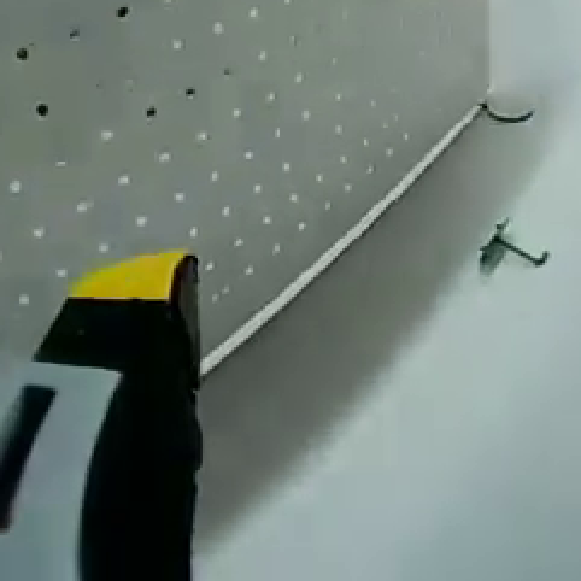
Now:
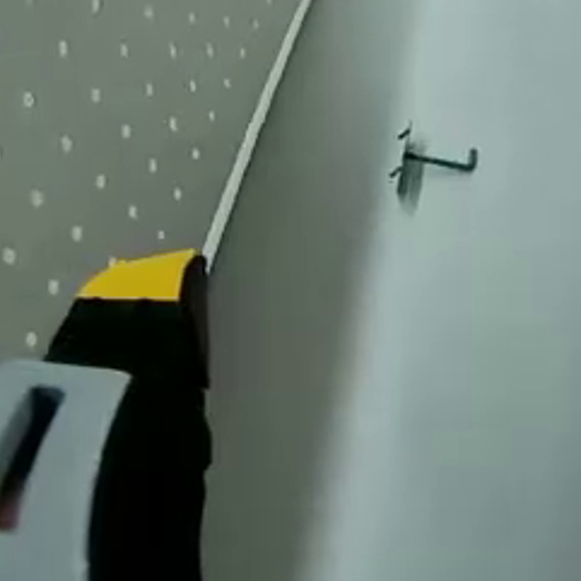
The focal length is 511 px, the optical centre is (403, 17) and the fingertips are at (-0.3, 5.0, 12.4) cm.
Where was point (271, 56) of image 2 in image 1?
[416, 157]
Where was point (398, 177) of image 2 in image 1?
[484, 253]
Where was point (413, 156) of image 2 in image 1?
[502, 242]
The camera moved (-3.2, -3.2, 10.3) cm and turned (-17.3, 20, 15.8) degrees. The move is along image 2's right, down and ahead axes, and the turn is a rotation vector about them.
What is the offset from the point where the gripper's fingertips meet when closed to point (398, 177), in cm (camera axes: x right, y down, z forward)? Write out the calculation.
In image 1: (484, 253)
Lens distortion: too large to triangulate
Depth by eye ≈ 27.2 cm
Right of the camera ≈ -0.2 cm
Down from the camera ≈ 8.8 cm
From the fingertips = (right, down, depth) − fingertips = (-0.2, 8.8, 27.2) − (-0.3, 5.0, 12.4) = (0.1, 3.8, 14.8) cm
Would the fingertips close on that exact spot? no
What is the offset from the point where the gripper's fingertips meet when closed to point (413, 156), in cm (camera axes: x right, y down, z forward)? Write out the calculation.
In image 1: (502, 242)
Lens distortion: too large to triangulate
Depth by eye ≈ 28.0 cm
Right of the camera ≈ 0.6 cm
Down from the camera ≈ 7.8 cm
From the fingertips = (right, down, depth) − fingertips = (0.6, 7.8, 28.0) − (-0.3, 5.0, 12.4) = (0.9, 2.8, 15.6) cm
Would the fingertips close on that exact spot? no
